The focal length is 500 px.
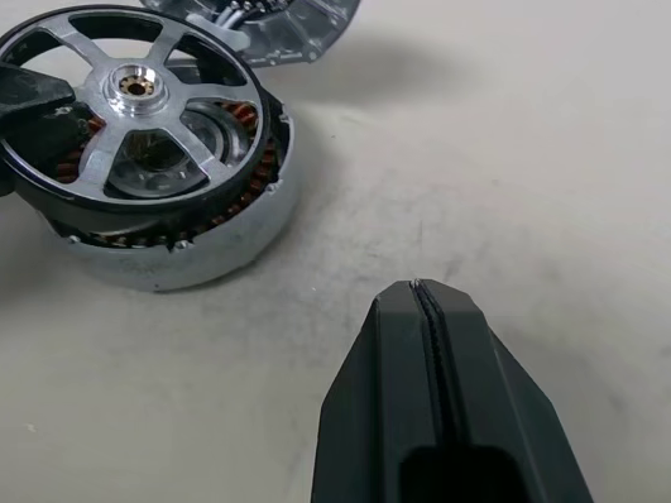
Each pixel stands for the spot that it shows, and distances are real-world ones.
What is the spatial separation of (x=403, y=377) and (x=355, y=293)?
11.3 centimetres

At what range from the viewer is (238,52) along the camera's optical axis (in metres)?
0.193

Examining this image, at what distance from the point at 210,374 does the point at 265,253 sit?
0.048 m

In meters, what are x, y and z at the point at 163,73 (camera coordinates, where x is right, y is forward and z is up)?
(-0.058, 0.170, 0.060)

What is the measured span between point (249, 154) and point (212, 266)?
39 mm

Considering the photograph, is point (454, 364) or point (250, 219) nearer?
point (454, 364)

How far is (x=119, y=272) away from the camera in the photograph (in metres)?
0.165

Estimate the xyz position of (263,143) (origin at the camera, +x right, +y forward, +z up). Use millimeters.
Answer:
(-24, 170, 37)

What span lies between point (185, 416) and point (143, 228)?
2.35 inches

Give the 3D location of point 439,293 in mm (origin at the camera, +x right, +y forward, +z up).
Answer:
(18, 84, -7)

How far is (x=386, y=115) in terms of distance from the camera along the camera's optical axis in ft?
0.739

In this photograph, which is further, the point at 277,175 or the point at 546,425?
the point at 277,175

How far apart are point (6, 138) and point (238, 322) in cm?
8.7

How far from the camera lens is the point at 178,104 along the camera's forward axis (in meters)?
0.167

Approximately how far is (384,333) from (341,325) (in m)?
0.101

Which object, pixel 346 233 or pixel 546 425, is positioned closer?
pixel 546 425

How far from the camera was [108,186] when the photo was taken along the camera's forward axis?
15.2cm

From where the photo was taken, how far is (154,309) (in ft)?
0.579

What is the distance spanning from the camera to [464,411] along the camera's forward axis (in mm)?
61

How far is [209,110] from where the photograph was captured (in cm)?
17.5

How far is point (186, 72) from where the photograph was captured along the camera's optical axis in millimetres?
196
